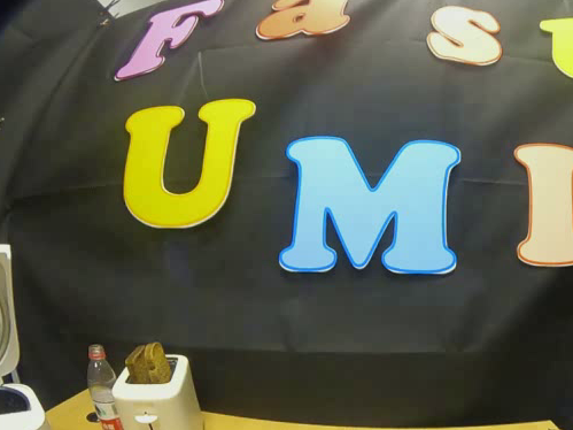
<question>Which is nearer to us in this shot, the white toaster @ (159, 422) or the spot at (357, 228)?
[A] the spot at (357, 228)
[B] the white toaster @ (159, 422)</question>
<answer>[B]</answer>
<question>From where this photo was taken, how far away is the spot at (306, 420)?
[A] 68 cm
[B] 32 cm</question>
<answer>[A]</answer>
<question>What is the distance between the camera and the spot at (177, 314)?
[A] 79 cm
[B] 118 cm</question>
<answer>[A]</answer>
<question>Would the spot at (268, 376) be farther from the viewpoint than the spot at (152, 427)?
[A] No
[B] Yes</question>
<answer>[B]</answer>
